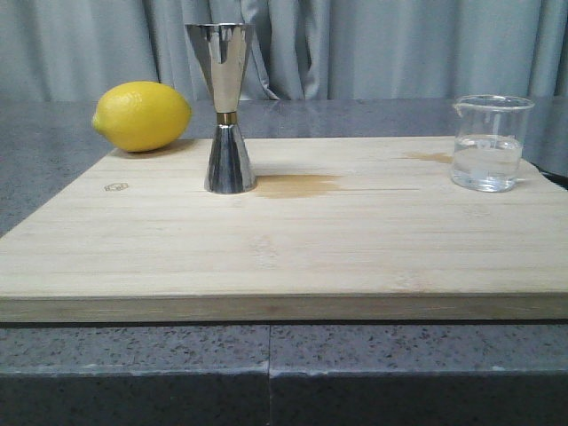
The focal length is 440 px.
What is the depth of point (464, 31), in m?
0.754
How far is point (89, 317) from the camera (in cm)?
20.7
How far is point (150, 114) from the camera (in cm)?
38.2
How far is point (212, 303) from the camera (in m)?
0.204
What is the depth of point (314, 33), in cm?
71.7
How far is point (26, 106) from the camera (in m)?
0.758
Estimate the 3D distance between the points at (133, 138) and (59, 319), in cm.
20.9
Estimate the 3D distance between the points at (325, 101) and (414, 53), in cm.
16.5
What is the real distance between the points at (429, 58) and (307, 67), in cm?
20.6
